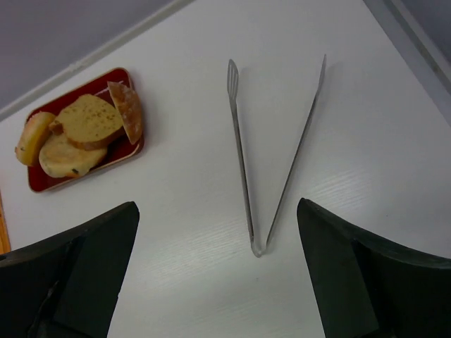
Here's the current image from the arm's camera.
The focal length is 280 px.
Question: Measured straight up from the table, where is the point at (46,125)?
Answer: 6.4 cm.

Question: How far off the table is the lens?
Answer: 37.0 cm.

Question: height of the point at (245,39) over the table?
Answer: 0.0 cm.

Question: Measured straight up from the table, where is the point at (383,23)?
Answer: 0.0 cm.

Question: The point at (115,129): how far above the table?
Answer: 3.5 cm.

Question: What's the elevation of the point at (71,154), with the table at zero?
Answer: 4.9 cm.

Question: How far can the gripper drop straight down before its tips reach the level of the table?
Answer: 22.8 cm.

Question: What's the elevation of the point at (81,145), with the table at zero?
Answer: 5.3 cm.

